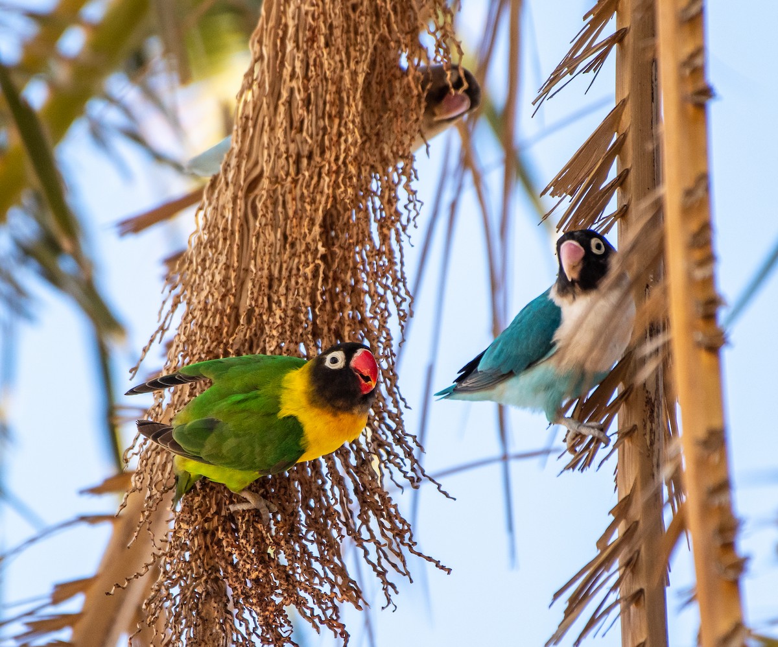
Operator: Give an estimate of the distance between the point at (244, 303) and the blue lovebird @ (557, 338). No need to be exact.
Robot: approx. 0.13 m
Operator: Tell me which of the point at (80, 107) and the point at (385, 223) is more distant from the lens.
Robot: the point at (80, 107)
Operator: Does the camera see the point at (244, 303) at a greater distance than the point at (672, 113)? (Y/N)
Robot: Y
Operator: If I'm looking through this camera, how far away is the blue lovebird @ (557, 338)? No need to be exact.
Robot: approx. 0.54 m
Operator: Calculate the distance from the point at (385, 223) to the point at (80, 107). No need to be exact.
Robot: approx. 0.35 m
